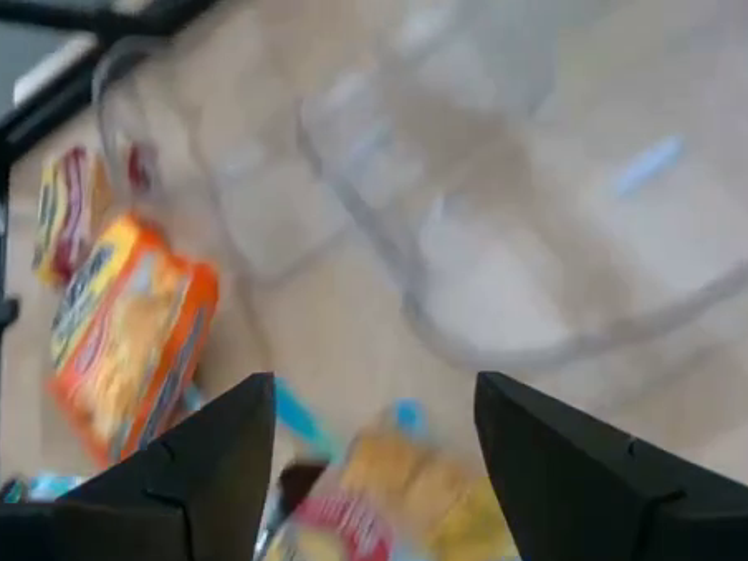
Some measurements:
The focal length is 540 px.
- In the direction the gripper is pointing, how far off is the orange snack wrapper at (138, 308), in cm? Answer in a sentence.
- The fingertips would draw even with the orange snack wrapper at (138, 308) after a forward move of 20.1 cm.
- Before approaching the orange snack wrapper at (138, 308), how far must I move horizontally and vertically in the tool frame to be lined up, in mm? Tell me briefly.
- You'd move 121 mm left and 62 mm down.
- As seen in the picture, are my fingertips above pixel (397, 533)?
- Yes.
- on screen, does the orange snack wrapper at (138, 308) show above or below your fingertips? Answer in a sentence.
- The orange snack wrapper at (138, 308) appears above the fingertips in the 2D image.
